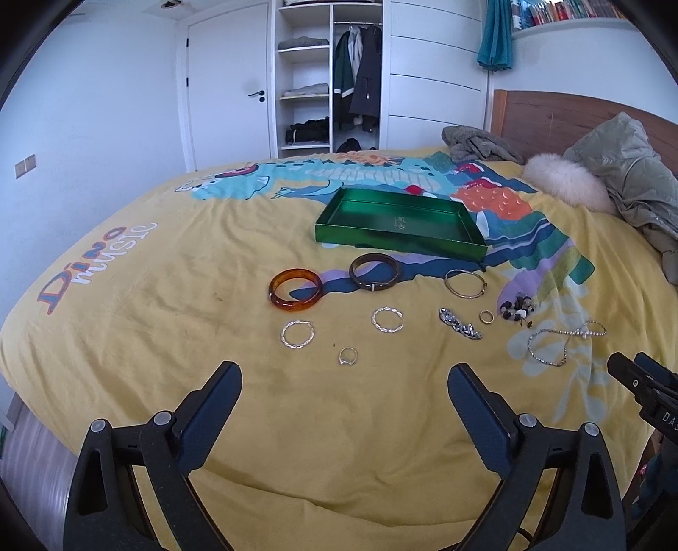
depth offset point <238, 133> relative to point <245, 215>: 1403 millimetres.
range point <364, 301> to point <435, 404>: 162 millimetres.
farther-by point <139, 189> vs point <215, 174>: 565 millimetres.
